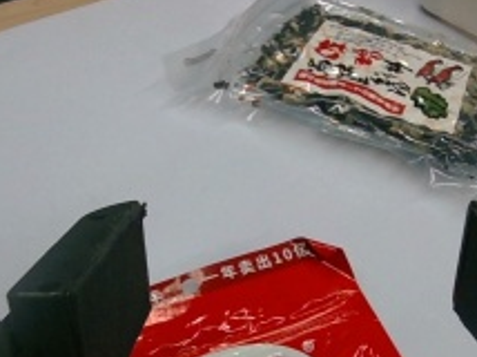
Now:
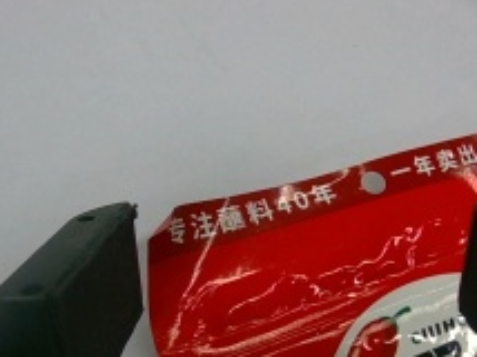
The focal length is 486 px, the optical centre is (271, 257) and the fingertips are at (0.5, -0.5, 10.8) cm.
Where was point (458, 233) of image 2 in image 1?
[252, 317]
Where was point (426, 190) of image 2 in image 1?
[230, 289]
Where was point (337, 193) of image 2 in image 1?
[163, 295]
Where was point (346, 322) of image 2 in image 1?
out of view
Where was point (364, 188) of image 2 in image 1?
[183, 291]
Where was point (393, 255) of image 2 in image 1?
[201, 335]
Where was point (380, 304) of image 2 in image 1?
out of view
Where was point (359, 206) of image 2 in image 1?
[177, 303]
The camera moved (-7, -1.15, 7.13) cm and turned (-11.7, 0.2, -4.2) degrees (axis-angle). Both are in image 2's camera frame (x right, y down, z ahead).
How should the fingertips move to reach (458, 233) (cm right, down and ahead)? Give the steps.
Match in image 1: (252, 317)
Lens distortion: small
With the camera's turn undone = (252, 317) rotated by (11.7, -0.2, 4.2) degrees = (250, 216)
Parallax in x = 250 - 458 = -208 px
Pixels from centre = 250 - 271 = -21 px
Depth = (focal length · move right - pixels from centre · move ahead) / parallax = (486 · (-7) - (-21) · 7.13) / (-208) = (-3402 - (-149.73)) / (-208) = -3252.27 / (-208) = 15.6 cm
Right of the camera = (x - centre x) · depth / focal length = (458 - 271) · 15.6 / 486 = 6.0 cm
Down from the camera = (y - centre y) · depth / focal length = (233 - 257) · 15.6 / 486 = -0.8 cm
Offset = (right, down, depth) - fingertips = (6.0, -0.8, 15.6) - (0.5, -0.5, 10.8) = (5.5, -0.3, 4.8) cm
Between the fingers? no
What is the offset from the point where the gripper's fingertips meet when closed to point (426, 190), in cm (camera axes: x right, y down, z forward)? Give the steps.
Match in image 1: (230, 289)
Lens distortion: small
With the camera's turn undone = (230, 289) rotated by (11.7, -0.2, 4.2) degrees = (229, 186)
Parallax in x = 229 - 426 = -197 px
Pixels from centre = 229 - 271 = -42 px
Depth = (focal length · move right - pixels from centre · move ahead) / parallax = (486 · (-7) - (-42) · 7.13) / (-197) = (-3402 - (-299.46)) / (-197) = -3102.54 / (-197) = 15.7 cm
Right of the camera = (x - centre x) · depth / focal length = (426 - 271) · 15.7 / 486 = 5.0 cm
Down from the camera = (y - centre y) · depth / focal length = (190 - 257) · 15.7 / 486 = -2.2 cm
Offset = (right, down, depth) - fingertips = (5.0, -2.2, 15.7) - (0.5, -0.5, 10.8) = (4.5, -1.7, 4.9) cm
Between the fingers? no
